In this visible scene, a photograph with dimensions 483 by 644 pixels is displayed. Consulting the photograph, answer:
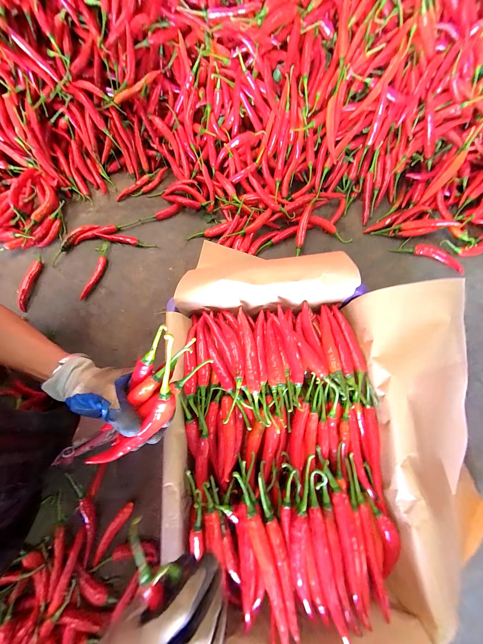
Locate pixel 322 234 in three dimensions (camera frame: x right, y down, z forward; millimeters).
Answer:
(198, -213, 536)

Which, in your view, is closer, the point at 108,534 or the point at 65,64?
the point at 108,534

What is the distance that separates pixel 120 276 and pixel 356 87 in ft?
2.290

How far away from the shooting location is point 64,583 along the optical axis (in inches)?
14.08

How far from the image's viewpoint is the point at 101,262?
1.741 ft

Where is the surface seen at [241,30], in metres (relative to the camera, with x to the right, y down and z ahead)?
(0.000, -0.576, 0.434)

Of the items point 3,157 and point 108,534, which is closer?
point 108,534

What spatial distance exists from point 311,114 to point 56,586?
1010 millimetres

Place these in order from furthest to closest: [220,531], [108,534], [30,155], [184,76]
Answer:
[30,155] → [184,76] → [108,534] → [220,531]

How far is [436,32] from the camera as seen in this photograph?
1.439 ft

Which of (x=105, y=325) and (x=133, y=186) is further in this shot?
(x=133, y=186)

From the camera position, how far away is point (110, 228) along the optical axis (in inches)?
21.84

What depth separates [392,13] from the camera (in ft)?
1.475

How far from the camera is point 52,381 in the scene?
265mm

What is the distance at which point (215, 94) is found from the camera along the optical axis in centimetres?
50.8

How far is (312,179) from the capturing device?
0.531 metres

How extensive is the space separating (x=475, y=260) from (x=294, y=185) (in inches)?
17.98

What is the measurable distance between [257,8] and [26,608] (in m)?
1.164

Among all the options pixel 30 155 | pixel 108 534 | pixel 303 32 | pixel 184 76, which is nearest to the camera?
pixel 108 534

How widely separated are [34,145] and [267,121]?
0.598 m

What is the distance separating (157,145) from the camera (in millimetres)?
560

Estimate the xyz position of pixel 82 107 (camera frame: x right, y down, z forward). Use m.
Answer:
(-0.396, -0.532, 0.546)

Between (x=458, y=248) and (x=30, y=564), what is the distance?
3.376 ft
